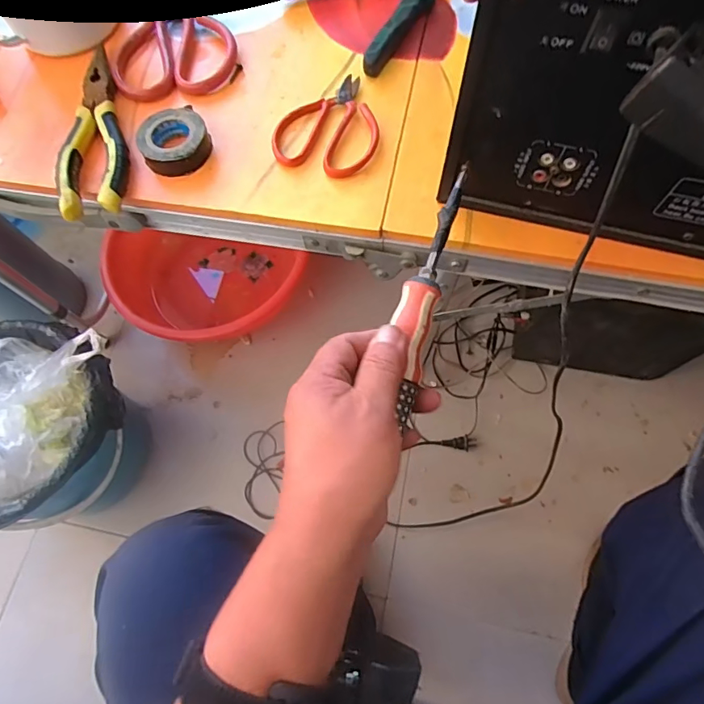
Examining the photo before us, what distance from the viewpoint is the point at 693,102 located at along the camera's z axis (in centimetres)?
16.5

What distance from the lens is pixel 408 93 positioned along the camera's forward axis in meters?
0.39

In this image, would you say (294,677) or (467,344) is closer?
(294,677)

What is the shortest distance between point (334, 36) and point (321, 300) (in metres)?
0.54

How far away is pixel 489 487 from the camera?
795 millimetres

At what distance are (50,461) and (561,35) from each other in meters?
0.72

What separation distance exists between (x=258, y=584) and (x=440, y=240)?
22.4cm

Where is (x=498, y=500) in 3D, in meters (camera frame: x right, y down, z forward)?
(0.245, 0.249, 0.786)

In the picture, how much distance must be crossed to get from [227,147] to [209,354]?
1.847ft

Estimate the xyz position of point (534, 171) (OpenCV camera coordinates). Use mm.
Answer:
(119, -118, 307)

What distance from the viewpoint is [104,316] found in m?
0.89

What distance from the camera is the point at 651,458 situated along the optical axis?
801 mm

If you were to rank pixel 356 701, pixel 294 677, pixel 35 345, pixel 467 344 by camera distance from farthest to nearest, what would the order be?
pixel 467 344 → pixel 35 345 → pixel 356 701 → pixel 294 677

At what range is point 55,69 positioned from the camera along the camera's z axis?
16.17 inches

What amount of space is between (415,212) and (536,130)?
9.8 centimetres

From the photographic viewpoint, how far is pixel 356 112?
38.3cm

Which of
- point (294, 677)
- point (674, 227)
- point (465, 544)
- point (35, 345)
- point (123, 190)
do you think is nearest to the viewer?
point (294, 677)

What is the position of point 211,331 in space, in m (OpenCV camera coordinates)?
(-0.233, -0.034, 0.780)

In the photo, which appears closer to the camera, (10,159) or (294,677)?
(294,677)

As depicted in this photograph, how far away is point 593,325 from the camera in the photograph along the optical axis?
71.0 cm

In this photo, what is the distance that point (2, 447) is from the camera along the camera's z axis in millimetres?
586

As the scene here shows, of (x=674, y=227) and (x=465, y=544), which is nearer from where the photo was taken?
(x=674, y=227)

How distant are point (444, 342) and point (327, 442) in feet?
2.21
